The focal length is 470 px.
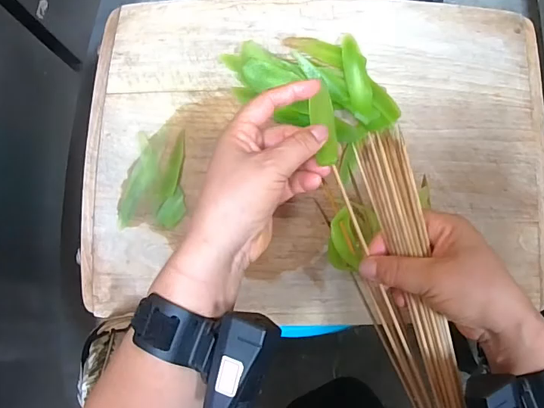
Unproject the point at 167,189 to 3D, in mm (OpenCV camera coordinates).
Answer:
(-102, -14, 444)

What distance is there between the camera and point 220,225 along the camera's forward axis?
0.938 ft

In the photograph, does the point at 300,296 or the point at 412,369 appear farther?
the point at 300,296

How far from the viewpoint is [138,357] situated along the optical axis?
0.888ft

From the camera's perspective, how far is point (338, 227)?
0.35 meters

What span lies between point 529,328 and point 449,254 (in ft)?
0.24

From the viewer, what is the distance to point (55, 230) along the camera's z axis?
0.66 metres

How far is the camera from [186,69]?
0.47 meters

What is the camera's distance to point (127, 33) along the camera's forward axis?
48.2 cm

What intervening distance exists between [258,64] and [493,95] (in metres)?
0.24

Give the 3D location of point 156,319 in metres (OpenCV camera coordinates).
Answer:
(-0.074, 0.070, 0.277)

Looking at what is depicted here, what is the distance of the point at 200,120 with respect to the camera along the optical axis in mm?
456

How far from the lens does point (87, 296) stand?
1.483 feet

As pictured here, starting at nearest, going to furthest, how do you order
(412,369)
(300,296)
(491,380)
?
1. (491,380)
2. (412,369)
3. (300,296)

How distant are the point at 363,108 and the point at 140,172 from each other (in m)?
0.23

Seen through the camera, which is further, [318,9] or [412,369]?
[318,9]

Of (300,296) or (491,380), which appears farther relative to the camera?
(300,296)

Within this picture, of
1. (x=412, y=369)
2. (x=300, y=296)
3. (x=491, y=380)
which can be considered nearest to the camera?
(x=491, y=380)

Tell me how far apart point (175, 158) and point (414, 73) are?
25.5 cm

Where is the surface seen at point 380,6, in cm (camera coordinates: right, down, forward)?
(10.7, -21.0, 45.4)

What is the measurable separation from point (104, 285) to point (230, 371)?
0.778 feet

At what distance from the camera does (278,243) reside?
0.44 m

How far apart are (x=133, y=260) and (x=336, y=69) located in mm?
273
